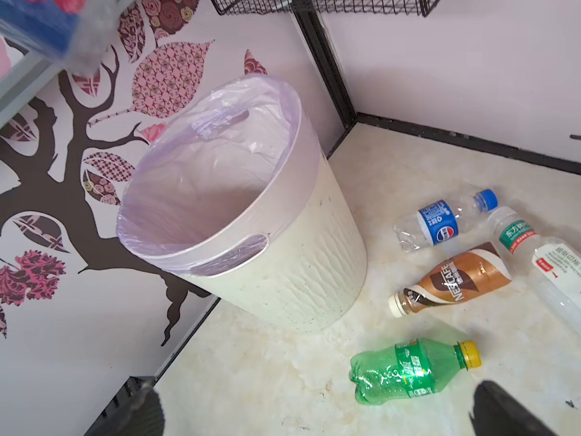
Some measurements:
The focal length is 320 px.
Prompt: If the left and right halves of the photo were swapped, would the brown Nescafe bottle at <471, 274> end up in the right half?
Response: No

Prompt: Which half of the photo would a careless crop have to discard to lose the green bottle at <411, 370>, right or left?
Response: Right

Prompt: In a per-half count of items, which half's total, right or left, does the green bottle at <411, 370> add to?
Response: Right

